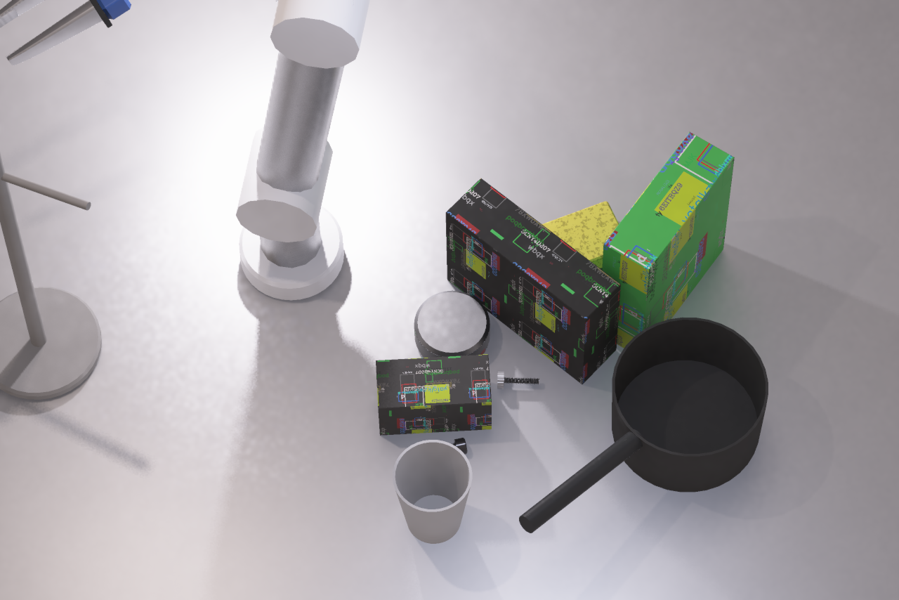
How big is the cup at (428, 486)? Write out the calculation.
Physical span ≈ 11.4 cm
Edges: (416, 537), (441, 440)
Span in the image = √((441 − 416)² + (537 − 440)²) = 100 px
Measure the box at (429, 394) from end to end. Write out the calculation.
Physical span ≈ 12.3 cm
Edges: (378, 397), (490, 391)
Span in the image = √((490 − 378)² + (397 − 391)²) = 112 px
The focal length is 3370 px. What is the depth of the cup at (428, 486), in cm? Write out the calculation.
Depth = focal length × physical span ÷ span in the image = 3370 × 11.4 ÷ 100 = 384.2 cm
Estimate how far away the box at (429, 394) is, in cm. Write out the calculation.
Depth = focal length × physical span ÷ span in the image = 3370 × 12.3 ÷ 112 = 370.1 cm
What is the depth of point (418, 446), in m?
3.62
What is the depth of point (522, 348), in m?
3.79
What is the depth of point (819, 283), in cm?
382.9
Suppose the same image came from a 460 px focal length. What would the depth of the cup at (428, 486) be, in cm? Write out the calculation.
Depth = focal length × physical span ÷ span in the image = 460 × 11.4 ÷ 100 = 52.4 cm
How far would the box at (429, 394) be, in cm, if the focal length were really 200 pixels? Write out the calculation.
Depth = focal length × physical span ÷ span in the image = 200 × 12.3 ÷ 112 = 22.0 cm
